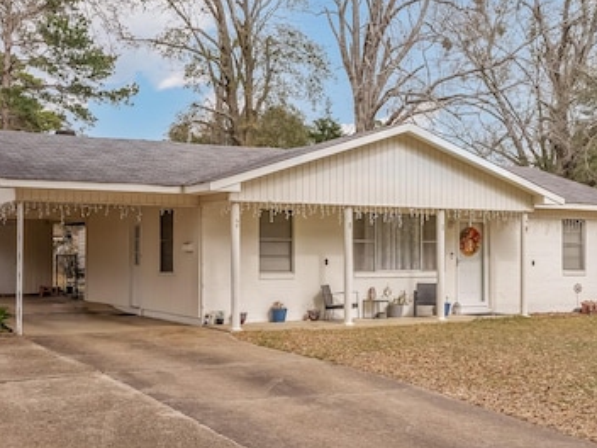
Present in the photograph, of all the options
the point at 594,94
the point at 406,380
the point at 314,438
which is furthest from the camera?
the point at 594,94

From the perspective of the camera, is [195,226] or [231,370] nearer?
[231,370]

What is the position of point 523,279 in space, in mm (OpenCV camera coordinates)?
(4958, 1217, 17991)

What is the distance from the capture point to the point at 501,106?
3226cm

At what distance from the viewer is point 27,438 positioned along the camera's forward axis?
6769mm

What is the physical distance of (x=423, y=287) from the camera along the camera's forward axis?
57.5 ft

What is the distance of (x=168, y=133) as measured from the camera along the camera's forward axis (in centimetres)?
3630

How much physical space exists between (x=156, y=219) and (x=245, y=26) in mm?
17442

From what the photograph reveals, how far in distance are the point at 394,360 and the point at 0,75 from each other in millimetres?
28243

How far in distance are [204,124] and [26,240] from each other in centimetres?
1220

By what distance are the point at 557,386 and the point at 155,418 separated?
15.5ft

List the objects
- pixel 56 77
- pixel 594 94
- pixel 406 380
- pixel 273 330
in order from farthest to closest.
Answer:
pixel 56 77
pixel 594 94
pixel 273 330
pixel 406 380

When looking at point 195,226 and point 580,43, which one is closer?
point 195,226

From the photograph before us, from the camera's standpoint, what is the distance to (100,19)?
1238 inches

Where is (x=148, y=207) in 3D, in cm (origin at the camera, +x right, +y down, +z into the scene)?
(-294, -32, 1632)

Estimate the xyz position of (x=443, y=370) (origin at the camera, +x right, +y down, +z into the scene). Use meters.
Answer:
(1.85, 1.87, 10.45)

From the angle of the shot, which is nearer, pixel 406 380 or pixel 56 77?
pixel 406 380

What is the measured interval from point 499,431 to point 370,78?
26.7 metres

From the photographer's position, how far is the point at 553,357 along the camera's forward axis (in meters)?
11.7

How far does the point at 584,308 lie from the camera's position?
1945 cm

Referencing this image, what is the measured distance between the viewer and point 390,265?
17.4 m

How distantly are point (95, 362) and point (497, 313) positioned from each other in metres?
10.7

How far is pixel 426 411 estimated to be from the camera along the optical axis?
816 centimetres
